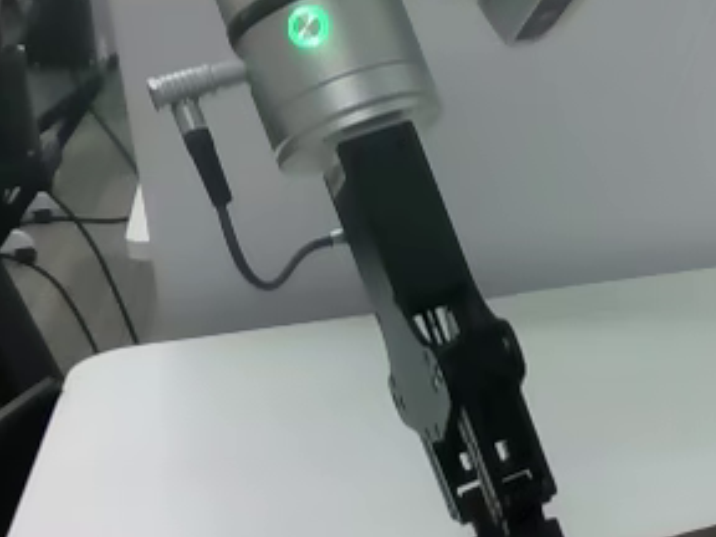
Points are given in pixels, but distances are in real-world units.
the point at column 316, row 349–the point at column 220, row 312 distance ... 4 inches
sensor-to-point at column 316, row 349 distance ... 30 inches
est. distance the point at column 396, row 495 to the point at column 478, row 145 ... 11 inches
